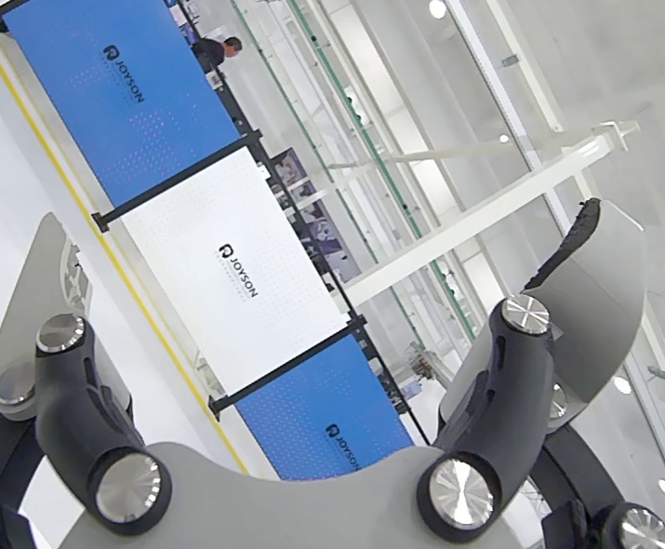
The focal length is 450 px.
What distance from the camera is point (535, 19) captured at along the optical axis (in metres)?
3.77

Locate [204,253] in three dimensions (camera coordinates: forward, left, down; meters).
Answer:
(2.861, 0.876, -0.114)

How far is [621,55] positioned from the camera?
335.9 centimetres

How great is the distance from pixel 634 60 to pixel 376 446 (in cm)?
355.4

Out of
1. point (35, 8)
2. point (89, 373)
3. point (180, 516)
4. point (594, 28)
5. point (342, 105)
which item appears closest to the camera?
point (180, 516)

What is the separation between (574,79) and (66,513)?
456.7 cm

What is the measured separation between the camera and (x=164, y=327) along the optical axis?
2709 mm

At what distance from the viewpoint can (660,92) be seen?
3288 mm

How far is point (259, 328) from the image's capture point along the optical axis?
304.3cm

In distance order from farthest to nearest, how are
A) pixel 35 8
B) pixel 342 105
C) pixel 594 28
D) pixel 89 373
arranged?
pixel 342 105
pixel 594 28
pixel 35 8
pixel 89 373

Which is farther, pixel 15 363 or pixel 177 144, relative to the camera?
pixel 177 144

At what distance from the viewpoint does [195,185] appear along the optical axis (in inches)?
107.57

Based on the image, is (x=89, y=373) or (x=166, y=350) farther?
(x=166, y=350)

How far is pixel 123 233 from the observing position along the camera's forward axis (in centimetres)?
274.2

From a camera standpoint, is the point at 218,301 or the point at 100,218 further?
the point at 218,301

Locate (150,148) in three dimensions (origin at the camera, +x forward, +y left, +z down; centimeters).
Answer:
(262.6, 117.7, -75.2)

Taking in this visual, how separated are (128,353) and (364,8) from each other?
4.86 metres

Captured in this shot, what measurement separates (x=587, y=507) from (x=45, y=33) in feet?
10.61

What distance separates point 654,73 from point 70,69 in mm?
4200

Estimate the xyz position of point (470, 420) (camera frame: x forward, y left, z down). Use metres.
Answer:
(0.075, -0.020, 0.023)

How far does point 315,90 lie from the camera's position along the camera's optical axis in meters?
5.36

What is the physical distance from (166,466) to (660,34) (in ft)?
13.81

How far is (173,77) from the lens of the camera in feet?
8.30
